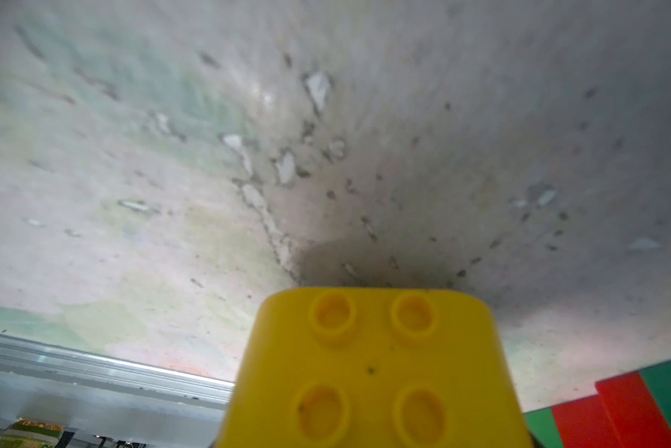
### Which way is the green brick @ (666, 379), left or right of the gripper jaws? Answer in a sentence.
That's right.

